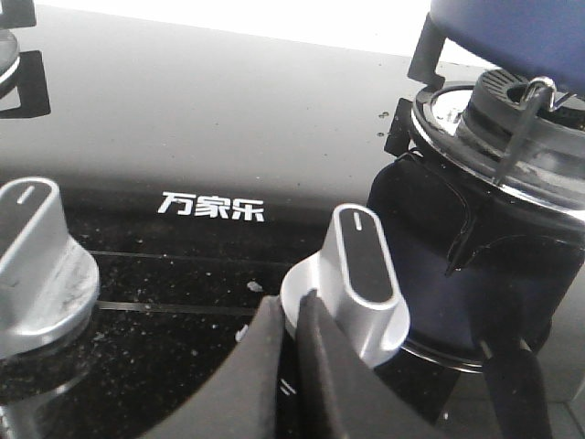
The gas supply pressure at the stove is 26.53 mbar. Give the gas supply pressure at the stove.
The gas supply pressure at the stove is 26.53 mbar.

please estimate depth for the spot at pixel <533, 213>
About 24.3 cm

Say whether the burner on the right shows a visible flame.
No visible flame

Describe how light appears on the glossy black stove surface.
Reflected, with a pale sheen

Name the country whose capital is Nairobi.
Kenya

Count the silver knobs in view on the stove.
There are two silver knobs in view.

